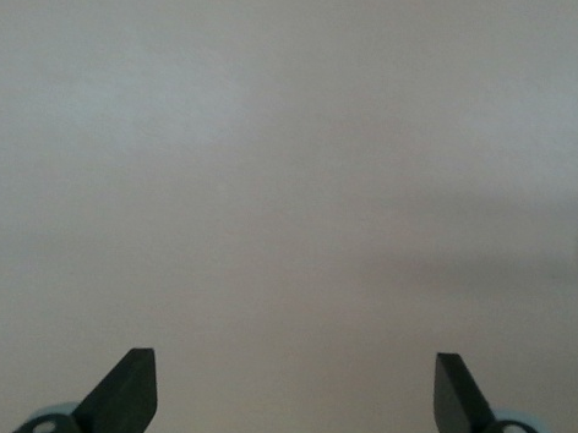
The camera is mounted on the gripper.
- what is distance between point x=410, y=119 and point x=254, y=197
Measure in cm. Digits only.
= 22.1
- Q: distance between point x=479, y=213 and point x=86, y=39 (cm)? Digits only.
= 53.8
- distance point x=126, y=118 and point x=41, y=379
Measure in cm. Digits only.
= 36.6
- camera to point x=410, y=119 distance pls
Measure in cm. Digits only.
= 58.5
